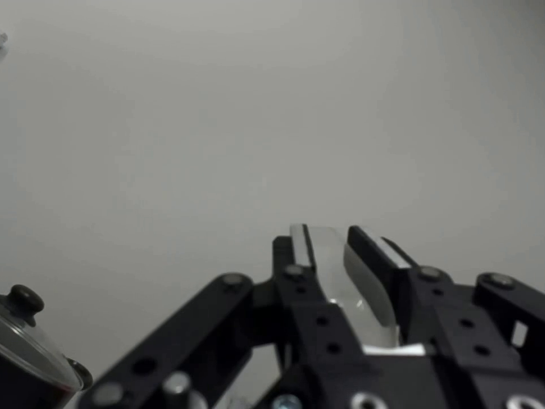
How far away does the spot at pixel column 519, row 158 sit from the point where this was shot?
Around 108.1 centimeters.
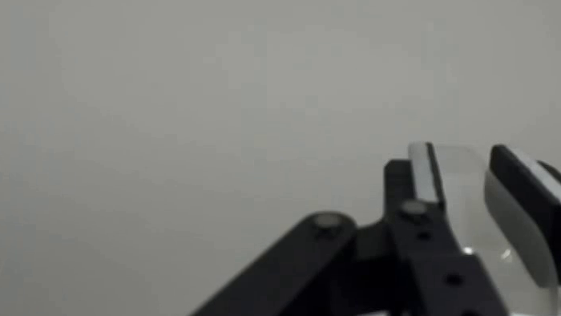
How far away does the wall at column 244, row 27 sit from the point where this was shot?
Around 98.3 centimeters.
